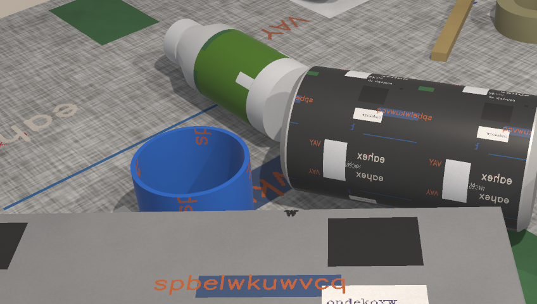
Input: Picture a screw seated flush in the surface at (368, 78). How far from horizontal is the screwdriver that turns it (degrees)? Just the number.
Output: 82
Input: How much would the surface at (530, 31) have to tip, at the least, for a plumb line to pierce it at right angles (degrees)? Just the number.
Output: 90
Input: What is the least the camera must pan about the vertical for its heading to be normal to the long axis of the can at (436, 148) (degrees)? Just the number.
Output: 21
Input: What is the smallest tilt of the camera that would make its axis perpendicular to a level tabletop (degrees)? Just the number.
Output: 54
